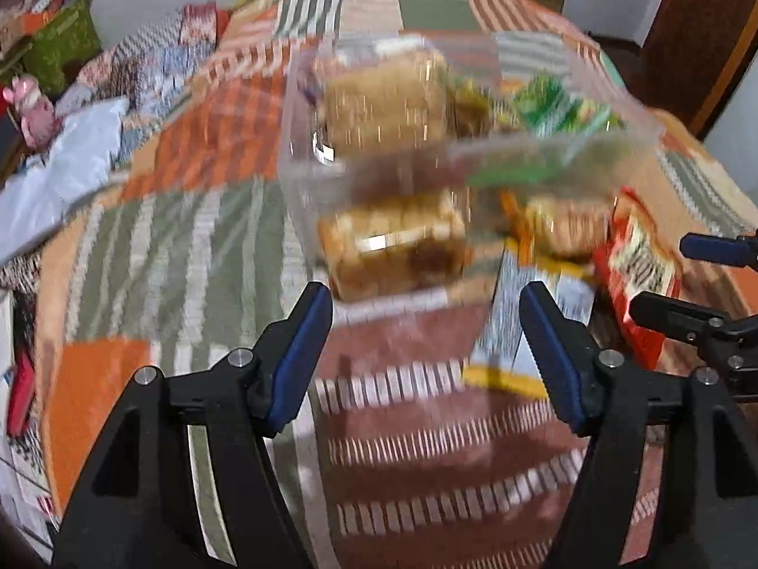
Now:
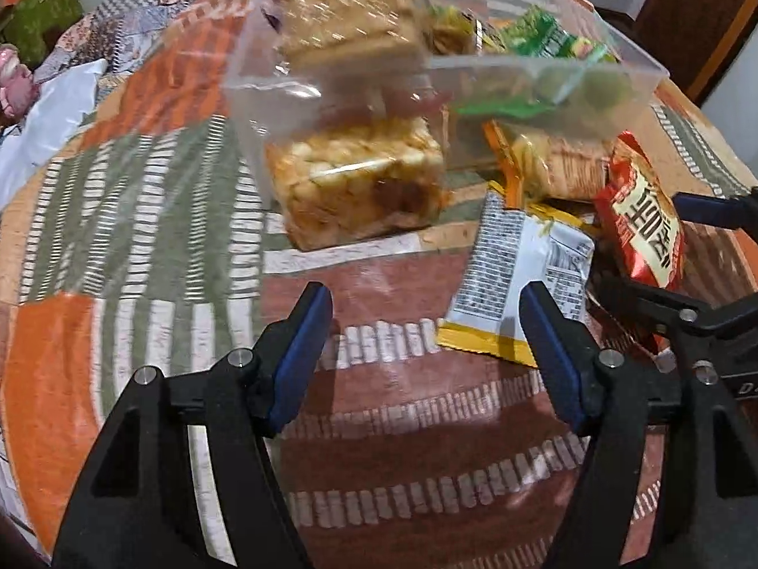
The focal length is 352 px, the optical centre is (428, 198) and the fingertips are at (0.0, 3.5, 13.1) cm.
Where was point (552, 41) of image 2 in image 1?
[559, 107]
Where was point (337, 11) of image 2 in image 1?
[374, 106]
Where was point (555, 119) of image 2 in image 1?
[563, 178]
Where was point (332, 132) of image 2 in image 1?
[371, 204]
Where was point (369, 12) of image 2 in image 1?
[402, 111]
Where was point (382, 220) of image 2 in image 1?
[414, 278]
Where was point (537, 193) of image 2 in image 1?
[546, 252]
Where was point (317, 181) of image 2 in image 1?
[361, 249]
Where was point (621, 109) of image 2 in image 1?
[623, 163]
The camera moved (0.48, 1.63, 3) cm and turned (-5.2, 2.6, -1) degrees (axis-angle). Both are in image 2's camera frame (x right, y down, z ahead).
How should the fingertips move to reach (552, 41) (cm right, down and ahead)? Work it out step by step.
Same point in image 1: (559, 107)
Lens distortion: too large to triangulate
Depth ≈ 20.9 cm
Right of the camera ≈ 8.3 cm
Down from the camera ≈ -10.5 cm
From the fingertips = (right, down, depth) − fingertips = (8.3, -10.5, 20.9) − (0.0, 3.5, 13.1) = (8.3, -14.0, 7.8) cm
Between the fingers? no
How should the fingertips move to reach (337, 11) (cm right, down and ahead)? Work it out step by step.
Same point in image 1: (374, 106)
Lens distortion: too large to triangulate
Depth ≈ 11.4 cm
Right of the camera ≈ -3.4 cm
Down from the camera ≈ -6.9 cm
From the fingertips = (right, down, depth) − fingertips = (-3.4, -6.9, 11.4) − (0.0, 3.5, 13.1) = (-3.4, -10.4, -1.7) cm
Between the fingers? no
